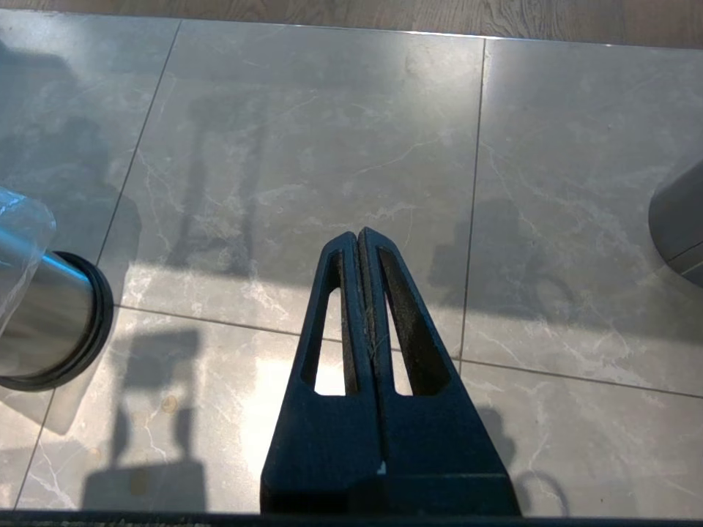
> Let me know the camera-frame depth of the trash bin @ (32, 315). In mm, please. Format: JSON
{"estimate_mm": 584}
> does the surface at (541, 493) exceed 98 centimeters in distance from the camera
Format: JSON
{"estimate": false}
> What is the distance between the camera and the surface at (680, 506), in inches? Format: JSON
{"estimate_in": 24.4}
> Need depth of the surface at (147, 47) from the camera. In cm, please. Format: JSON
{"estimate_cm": 90.0}
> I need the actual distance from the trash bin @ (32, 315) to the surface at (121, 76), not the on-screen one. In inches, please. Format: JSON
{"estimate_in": 20.5}
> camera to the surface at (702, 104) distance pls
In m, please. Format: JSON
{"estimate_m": 0.815}
